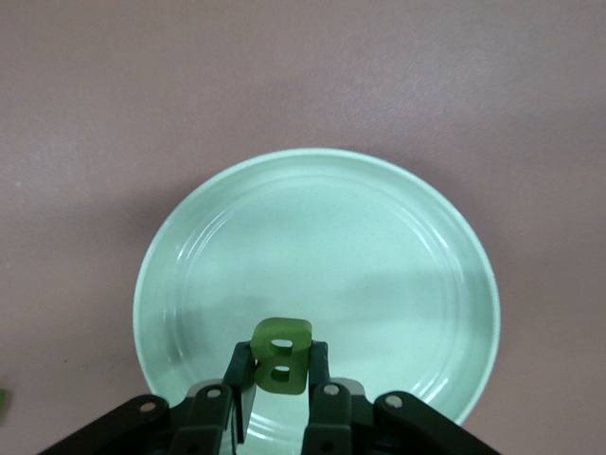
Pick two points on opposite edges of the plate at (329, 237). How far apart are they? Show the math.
Physical size ≈ 18.5 cm
Opposite edges: (140, 270), (496, 291)
Size in pixels = sqrt((496 - 140)^2 + (291 - 270)^2) = 357 px
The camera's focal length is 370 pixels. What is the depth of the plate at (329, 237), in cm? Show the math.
Distance = focal length * physical size / size in pixels = 370 * 18.5 / 357 = 19.2 cm
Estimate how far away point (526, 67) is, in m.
0.190
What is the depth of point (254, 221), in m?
0.208
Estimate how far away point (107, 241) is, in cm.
21.8
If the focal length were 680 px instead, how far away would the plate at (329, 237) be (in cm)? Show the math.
Distance = focal length * physical size / size in pixels = 680 * 18.5 / 357 = 35.2 cm
